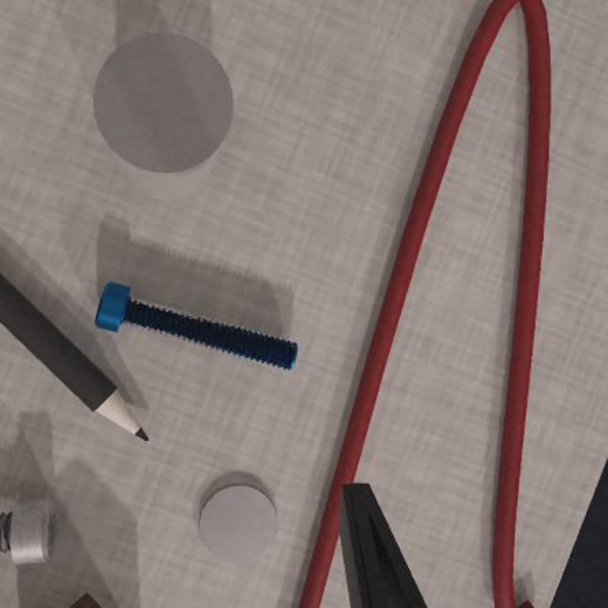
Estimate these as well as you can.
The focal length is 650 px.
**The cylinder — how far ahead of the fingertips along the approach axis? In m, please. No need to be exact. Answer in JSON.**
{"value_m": 0.04}

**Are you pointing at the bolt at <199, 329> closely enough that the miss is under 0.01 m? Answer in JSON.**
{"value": false}

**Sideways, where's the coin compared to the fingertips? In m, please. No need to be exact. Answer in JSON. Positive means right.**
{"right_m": 0.03}

